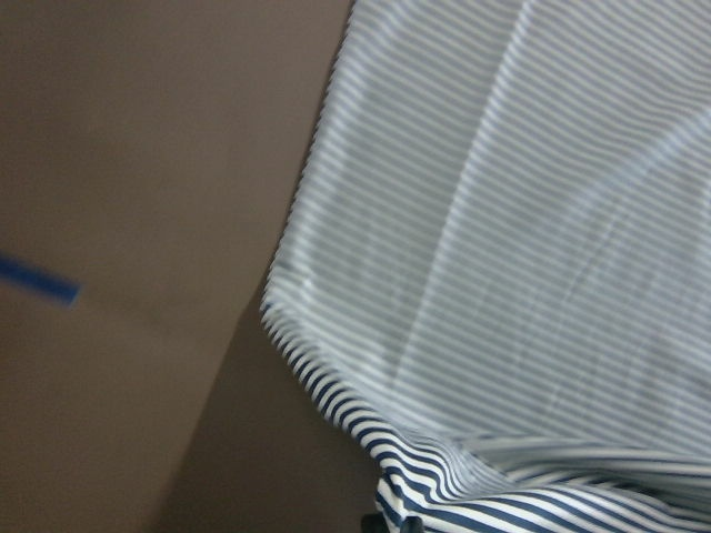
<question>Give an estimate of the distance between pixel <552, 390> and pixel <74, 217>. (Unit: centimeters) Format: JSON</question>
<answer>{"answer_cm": 27.2}</answer>
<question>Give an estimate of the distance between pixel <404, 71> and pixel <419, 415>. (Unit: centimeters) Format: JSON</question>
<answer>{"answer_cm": 19.1}</answer>
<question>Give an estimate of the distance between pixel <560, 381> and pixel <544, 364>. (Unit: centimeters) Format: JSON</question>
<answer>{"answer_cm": 1.3}</answer>
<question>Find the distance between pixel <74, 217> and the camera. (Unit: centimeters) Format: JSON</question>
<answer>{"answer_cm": 25.9}</answer>
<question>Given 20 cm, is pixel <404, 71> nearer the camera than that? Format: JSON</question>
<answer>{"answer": false}</answer>
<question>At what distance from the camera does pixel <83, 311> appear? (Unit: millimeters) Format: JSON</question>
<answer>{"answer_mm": 256}</answer>
